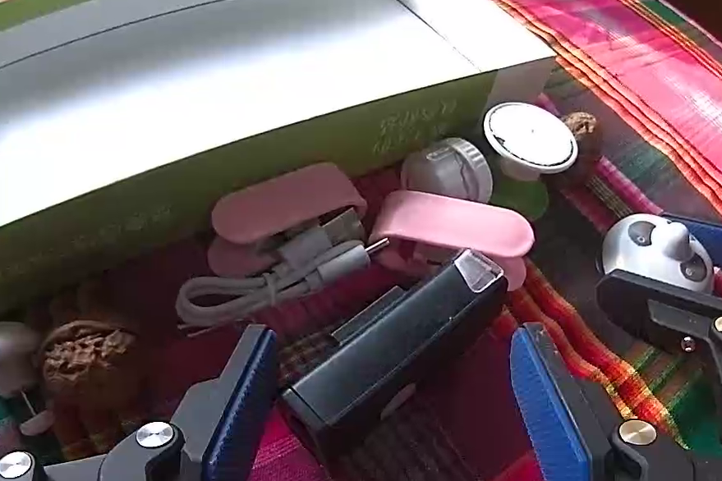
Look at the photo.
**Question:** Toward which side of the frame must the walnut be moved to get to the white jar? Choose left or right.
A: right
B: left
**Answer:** A

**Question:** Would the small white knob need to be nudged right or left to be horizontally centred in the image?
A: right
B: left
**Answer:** A

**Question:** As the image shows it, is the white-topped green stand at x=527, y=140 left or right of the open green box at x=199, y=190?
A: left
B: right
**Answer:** B

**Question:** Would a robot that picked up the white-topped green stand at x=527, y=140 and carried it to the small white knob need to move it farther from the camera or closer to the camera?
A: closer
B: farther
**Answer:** A

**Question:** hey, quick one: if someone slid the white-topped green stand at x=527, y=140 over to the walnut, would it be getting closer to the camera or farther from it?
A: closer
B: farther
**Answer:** A

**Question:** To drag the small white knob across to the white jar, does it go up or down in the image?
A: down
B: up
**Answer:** B

